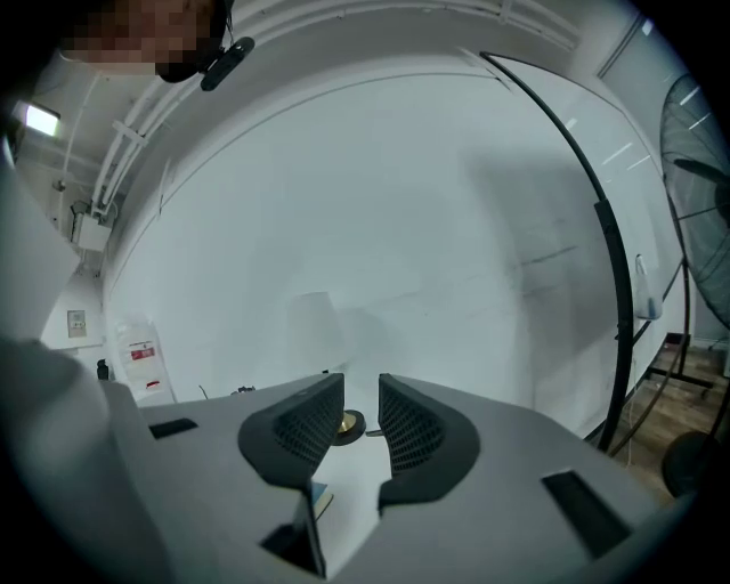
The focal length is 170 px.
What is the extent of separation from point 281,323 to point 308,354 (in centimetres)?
26.3

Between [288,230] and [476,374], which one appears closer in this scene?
[476,374]

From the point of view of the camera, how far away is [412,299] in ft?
1.612

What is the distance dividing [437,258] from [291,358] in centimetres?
57.4

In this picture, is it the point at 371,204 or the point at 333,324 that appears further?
the point at 371,204

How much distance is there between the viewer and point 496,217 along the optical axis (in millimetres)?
462

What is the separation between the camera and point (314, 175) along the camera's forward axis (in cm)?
57.0

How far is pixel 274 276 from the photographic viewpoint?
0.566 m

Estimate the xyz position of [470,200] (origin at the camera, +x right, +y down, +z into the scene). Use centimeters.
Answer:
(34.9, -29.0, 47.9)

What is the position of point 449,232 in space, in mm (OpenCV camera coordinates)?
(263, -173, 485)

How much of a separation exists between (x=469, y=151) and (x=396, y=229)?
44.9cm

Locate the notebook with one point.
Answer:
(321, 503)

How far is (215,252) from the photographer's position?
62.8 centimetres

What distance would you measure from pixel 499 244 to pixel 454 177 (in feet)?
0.890

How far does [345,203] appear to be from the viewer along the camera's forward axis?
54.2 cm

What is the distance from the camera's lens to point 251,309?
1.884 feet

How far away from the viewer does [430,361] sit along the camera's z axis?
18.53 inches

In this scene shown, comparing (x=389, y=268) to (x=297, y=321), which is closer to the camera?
(x=297, y=321)
